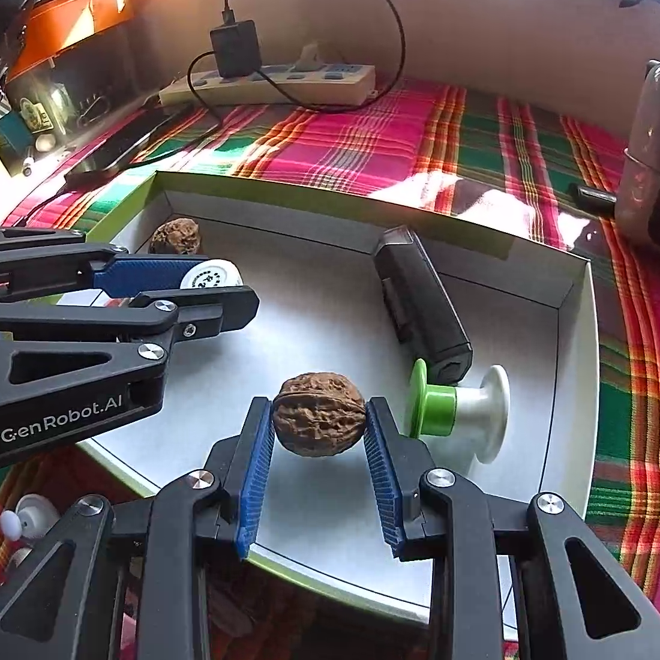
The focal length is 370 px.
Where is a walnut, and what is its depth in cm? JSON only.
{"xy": [318, 407], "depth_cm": 10.8}
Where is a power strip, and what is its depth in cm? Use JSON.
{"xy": [332, 85], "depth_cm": 30.3}
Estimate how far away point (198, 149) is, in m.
0.287
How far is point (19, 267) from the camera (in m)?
0.106
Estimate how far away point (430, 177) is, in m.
0.225
